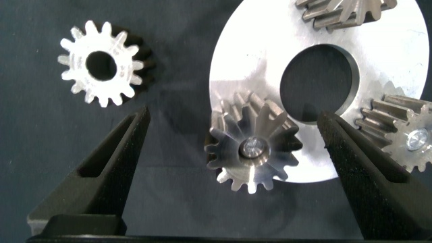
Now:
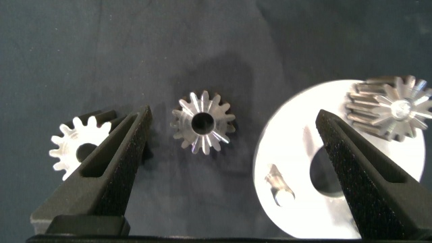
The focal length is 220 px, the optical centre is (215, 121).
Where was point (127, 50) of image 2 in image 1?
out of view
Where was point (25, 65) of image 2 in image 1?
out of view
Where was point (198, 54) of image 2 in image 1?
out of view
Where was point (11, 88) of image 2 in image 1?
out of view
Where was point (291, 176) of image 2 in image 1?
hidden
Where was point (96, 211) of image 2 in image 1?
on the gripper
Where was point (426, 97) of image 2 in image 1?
out of view
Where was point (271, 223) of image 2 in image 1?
hidden
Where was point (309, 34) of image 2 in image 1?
out of view
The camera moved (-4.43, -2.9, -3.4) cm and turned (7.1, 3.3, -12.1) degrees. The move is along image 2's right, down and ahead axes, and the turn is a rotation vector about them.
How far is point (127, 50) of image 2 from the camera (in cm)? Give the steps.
In image 1: out of view, so can't triangulate
Depth ≈ 15.4 cm
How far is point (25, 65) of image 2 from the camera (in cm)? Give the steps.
In image 1: out of view, so can't triangulate
Depth ≈ 15.2 cm
